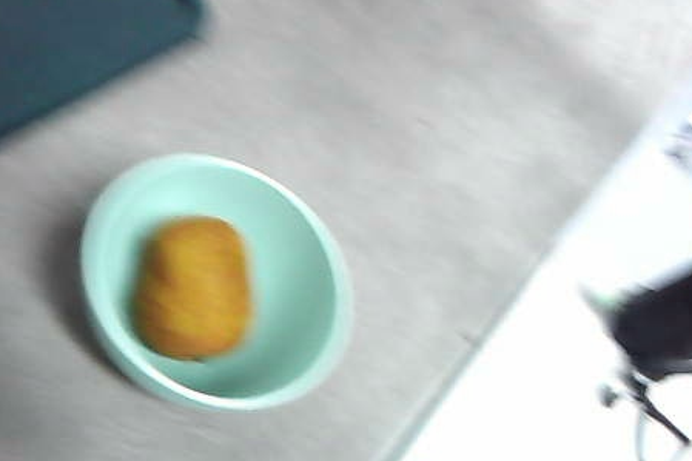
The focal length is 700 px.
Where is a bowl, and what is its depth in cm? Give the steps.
Position in the image: (295, 343)
Edge pixels: (82, 282), (347, 282)
Size in the image = 347 - 82 = 265 px
True size ≈ 12.5 cm
Distance = focal length · true size / size in the image = 700 · 12.5 / 265 = 33.0 cm
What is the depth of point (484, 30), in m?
0.559
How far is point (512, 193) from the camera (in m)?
0.498
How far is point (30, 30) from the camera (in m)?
0.371
